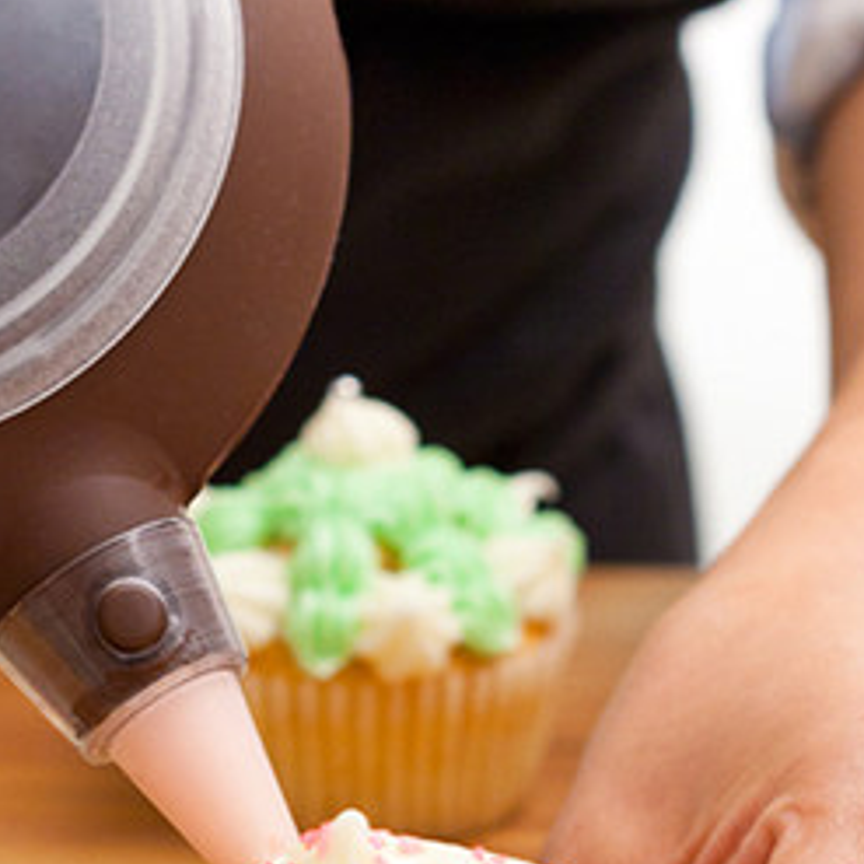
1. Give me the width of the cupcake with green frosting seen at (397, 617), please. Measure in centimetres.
about 6.3 centimetres
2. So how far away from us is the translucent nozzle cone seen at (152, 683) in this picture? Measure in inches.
about 20.3 inches
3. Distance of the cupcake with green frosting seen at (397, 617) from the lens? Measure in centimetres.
about 74.1 centimetres
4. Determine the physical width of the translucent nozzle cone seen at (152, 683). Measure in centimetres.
about 2.4 centimetres
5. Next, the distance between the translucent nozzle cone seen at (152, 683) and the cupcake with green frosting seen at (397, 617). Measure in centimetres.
about 22.9 centimetres
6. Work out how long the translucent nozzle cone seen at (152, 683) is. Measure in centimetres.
about 4.3 centimetres
